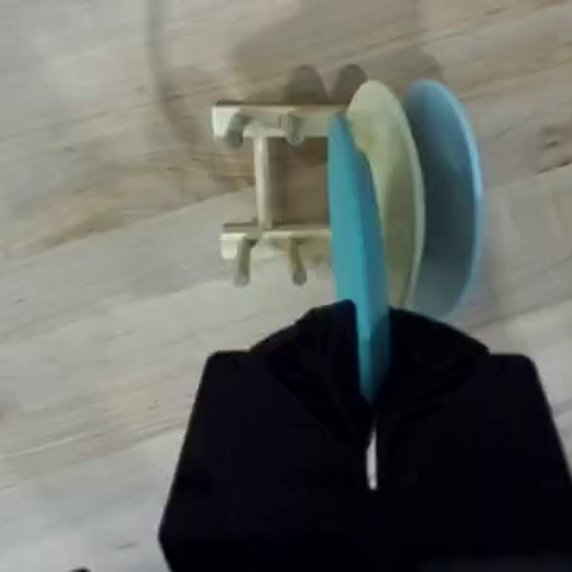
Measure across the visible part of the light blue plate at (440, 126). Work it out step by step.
Real size: about 9.8 cm
Edge pixels: (440, 85), (451, 312)
Apparent size = sqrt((451 - 440)^2 + (312 - 85)^2) = 227 px
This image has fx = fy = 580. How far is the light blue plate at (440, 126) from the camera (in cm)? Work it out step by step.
Depth = focal length * real size / apparent size = 580 * 9.8 / 227 = 25.0 cm
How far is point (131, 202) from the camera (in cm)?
32.1
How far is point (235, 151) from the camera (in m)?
0.321
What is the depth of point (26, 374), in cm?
34.6
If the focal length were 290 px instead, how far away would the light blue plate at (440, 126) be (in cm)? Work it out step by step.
Depth = focal length * real size / apparent size = 290 * 9.8 / 227 = 12.5 cm
